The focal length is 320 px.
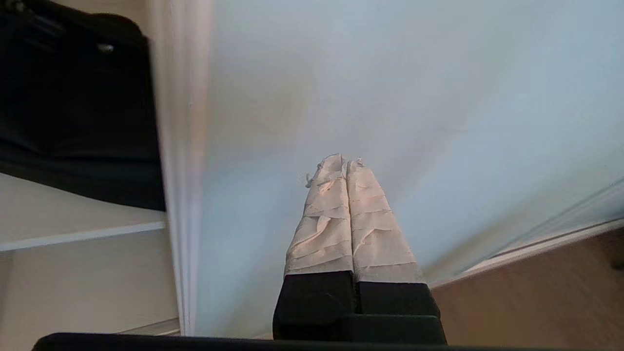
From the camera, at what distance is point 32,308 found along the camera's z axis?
2.201ft

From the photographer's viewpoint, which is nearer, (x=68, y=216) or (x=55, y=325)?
(x=68, y=216)

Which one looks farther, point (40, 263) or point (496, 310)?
point (496, 310)

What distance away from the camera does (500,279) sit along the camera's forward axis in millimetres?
1240

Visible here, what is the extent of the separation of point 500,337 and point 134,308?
1139 millimetres

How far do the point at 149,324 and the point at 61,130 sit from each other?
581 millimetres

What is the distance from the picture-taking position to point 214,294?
0.433 meters

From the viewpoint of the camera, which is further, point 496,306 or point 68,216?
point 496,306

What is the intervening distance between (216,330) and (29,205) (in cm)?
36.3

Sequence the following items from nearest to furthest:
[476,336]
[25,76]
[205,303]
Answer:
1. [25,76]
2. [205,303]
3. [476,336]

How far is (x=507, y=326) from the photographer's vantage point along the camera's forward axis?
1114 mm

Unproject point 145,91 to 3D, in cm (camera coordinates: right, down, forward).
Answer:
(-20.9, -11.2, 39.5)

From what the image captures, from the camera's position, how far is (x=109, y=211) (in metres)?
0.378

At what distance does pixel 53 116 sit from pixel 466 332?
120.1 centimetres

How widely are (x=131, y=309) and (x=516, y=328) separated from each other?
1.232 m

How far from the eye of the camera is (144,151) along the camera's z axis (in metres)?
0.321

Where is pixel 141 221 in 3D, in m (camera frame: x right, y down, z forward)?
(-0.207, 0.049, 0.382)

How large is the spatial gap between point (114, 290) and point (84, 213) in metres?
0.470

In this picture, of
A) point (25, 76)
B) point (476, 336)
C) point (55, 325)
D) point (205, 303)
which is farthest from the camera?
point (476, 336)

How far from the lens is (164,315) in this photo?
74.0 cm

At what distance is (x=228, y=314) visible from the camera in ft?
1.737

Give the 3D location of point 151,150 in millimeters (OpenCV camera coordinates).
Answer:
(-166, -31, 326)

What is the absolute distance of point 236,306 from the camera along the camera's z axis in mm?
511
